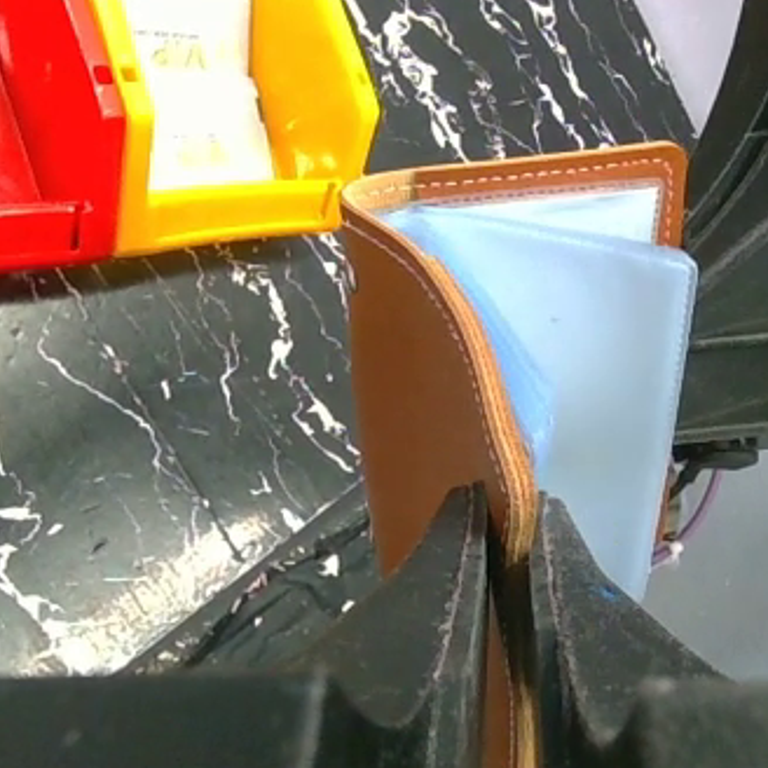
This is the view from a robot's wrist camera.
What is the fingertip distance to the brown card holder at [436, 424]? 19 mm
